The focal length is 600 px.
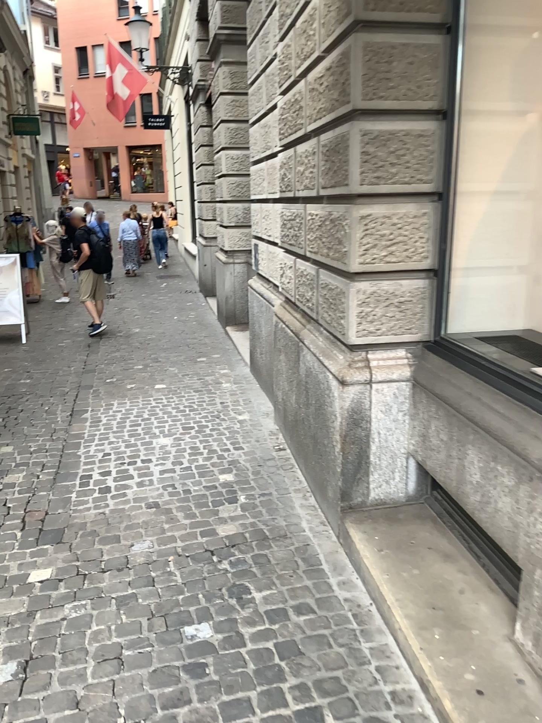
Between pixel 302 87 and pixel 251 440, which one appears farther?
pixel 251 440

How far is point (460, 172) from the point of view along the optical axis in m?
2.58

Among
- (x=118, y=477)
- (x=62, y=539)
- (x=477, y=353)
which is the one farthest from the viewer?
(x=118, y=477)

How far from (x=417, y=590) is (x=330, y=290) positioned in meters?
1.39

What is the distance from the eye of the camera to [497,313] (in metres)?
2.78

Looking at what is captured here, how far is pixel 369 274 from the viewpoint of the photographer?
8.48ft

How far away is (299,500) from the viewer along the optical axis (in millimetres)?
3234

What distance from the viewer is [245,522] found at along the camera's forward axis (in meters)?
3.01

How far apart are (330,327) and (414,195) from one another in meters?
0.77

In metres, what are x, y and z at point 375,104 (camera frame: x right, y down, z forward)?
(0.43, -1.01, 2.43)

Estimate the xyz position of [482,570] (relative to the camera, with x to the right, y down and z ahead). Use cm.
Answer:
(78, 79, 220)

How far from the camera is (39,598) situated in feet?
7.92

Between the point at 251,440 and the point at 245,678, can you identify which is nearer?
the point at 245,678

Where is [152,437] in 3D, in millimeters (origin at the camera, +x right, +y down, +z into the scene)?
(-812, 582, 4145)

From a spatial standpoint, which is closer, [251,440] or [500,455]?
[500,455]

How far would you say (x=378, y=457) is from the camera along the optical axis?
8.84 feet

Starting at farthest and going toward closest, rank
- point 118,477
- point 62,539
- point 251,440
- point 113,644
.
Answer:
point 251,440 → point 118,477 → point 62,539 → point 113,644

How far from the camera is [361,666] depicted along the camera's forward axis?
1979mm

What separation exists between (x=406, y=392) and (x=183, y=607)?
1280 millimetres

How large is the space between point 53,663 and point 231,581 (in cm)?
74

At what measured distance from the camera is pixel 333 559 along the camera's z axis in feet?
8.60

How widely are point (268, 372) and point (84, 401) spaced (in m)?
1.53

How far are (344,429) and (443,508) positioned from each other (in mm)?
547
